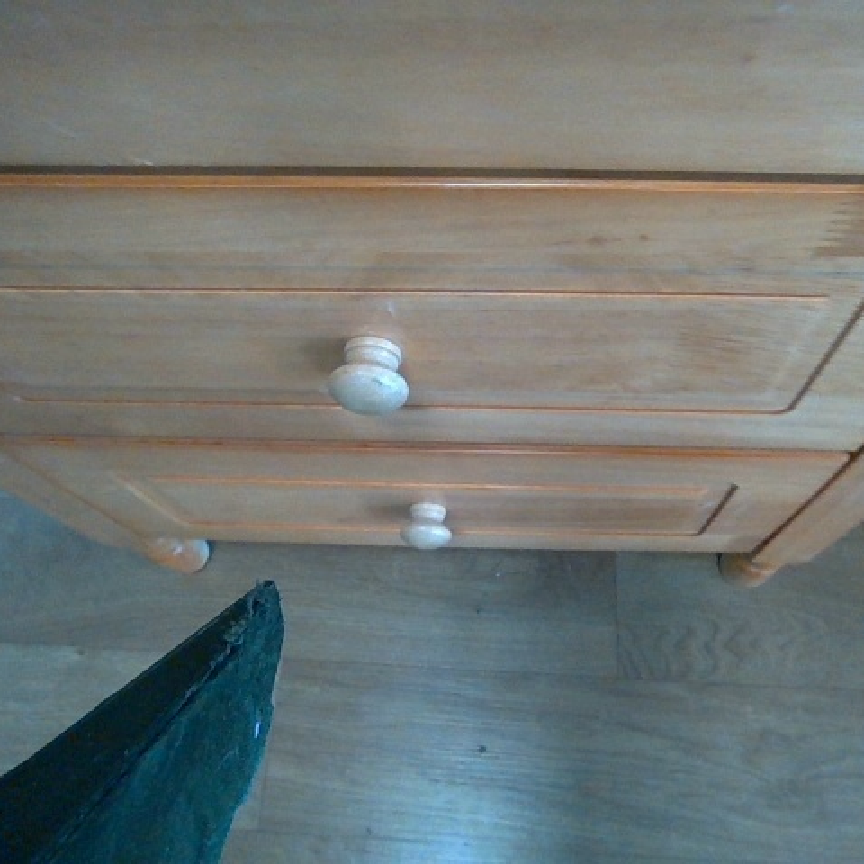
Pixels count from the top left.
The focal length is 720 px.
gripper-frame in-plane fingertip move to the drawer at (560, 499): 0.7 inches right; 5.1 inches down
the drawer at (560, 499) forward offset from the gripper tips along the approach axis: 8.4 inches
